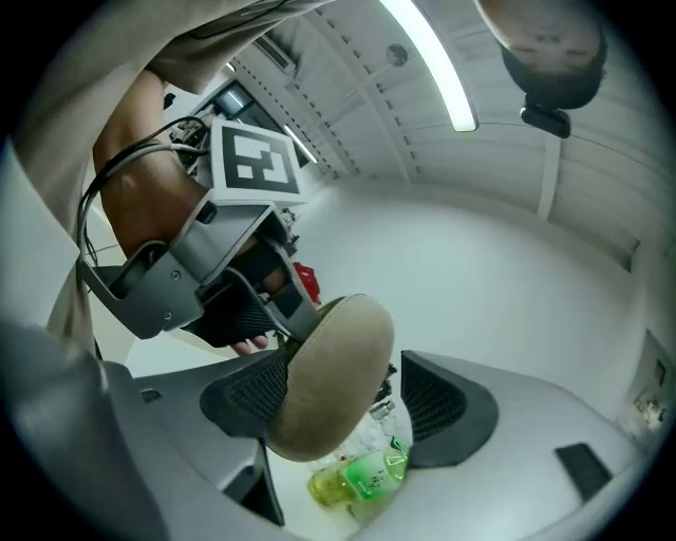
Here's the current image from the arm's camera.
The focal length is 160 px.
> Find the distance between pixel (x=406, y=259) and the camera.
1381 mm
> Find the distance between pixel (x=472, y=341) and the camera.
755 mm
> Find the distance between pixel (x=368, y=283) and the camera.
1484 mm
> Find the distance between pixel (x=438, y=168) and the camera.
1581 mm
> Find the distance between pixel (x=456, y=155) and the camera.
1249 mm
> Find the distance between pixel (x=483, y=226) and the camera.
1074 mm
